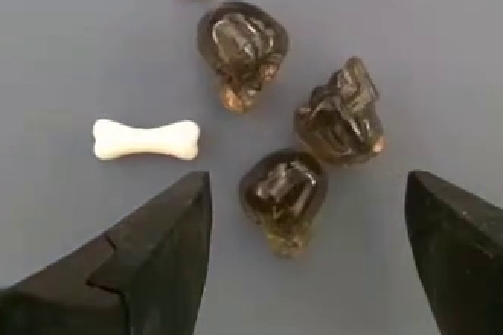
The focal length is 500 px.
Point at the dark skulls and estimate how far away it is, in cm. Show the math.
Pixel: (284, 201)
Edges: (257, 223), (325, 171)
Size in pixels = sqrt((325 - 257)**2 + (223 - 171)**2) = 86 px
Physical size ~ 1.9 cm
Distance from the camera = focal length * physical size / size in pixels = 500 * 1.9 / 86 = 11.0 cm
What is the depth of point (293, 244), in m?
0.116
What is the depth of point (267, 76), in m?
0.113
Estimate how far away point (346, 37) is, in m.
0.124
